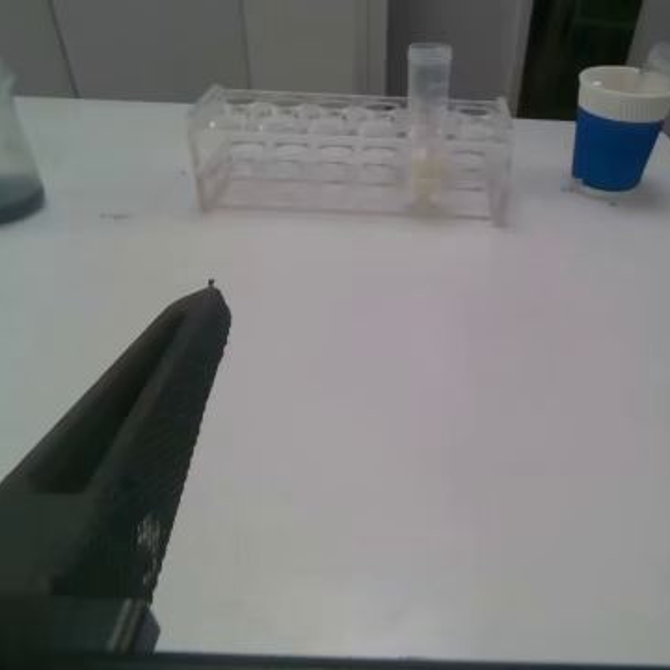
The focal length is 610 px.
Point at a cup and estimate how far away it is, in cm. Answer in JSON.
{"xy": [620, 112], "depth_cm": 46.2}
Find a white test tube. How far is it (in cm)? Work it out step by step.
Location: (430, 56)
Edge pixels: (429, 43), (429, 201)
Apparent size = 201 - 43 = 158 px
Actual size ≈ 11.1 cm
Depth = focal length · actual size / apparent size = 610 · 11.1 / 158 = 42.9 cm
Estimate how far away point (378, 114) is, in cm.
46.0
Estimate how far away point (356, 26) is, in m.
1.01
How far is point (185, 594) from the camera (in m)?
0.23
